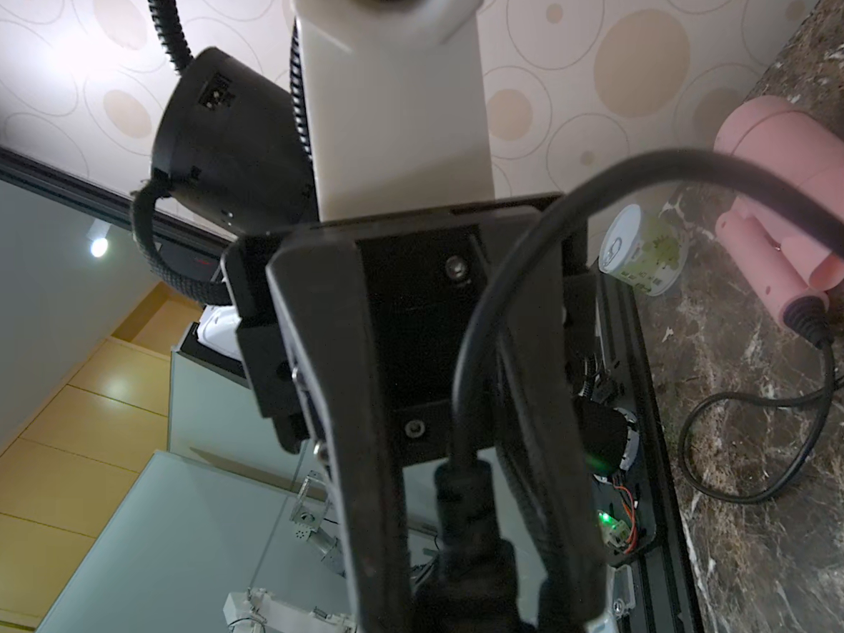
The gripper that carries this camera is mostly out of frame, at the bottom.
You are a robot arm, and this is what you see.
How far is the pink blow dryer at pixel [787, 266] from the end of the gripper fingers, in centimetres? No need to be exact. 32 cm
